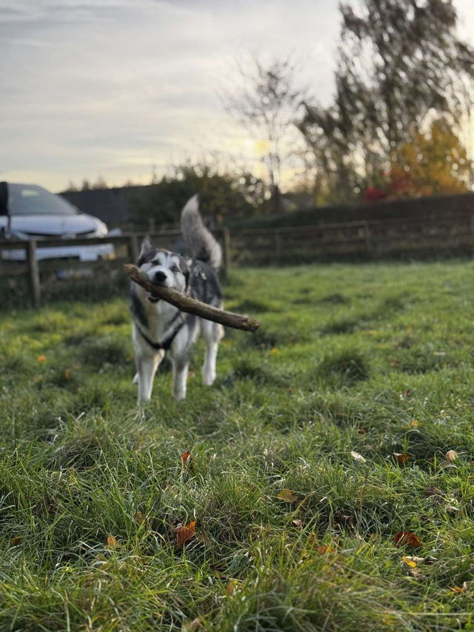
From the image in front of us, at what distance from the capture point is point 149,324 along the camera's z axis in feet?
16.0

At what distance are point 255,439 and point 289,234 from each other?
55.5ft

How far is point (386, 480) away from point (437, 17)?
90.6 feet

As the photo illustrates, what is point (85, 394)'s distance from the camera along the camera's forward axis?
4.14m

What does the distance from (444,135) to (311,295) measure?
692 inches

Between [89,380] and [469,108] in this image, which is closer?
[89,380]

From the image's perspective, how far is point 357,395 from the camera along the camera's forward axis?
405cm

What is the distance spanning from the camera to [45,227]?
10727 millimetres

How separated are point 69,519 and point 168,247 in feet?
29.0

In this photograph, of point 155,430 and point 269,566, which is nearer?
point 269,566

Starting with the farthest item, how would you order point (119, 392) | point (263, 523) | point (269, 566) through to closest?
point (119, 392) → point (263, 523) → point (269, 566)

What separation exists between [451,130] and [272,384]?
77.2 ft

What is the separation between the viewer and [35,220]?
10.7 m

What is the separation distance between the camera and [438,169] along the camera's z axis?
2445cm

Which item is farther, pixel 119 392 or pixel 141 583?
pixel 119 392

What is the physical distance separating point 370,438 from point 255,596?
5.65 feet

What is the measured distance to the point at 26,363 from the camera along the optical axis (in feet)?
19.2

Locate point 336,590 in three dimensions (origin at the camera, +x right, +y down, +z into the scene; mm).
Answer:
(302, 838, 1805)

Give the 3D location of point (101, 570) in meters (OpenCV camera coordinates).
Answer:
(-0.46, 0.86, 2.00)

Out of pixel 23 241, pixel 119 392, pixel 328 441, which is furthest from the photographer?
pixel 23 241

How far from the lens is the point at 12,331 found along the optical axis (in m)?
7.83

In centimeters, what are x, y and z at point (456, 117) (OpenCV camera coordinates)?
(932, -842, 2512)

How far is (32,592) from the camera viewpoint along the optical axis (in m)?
1.91
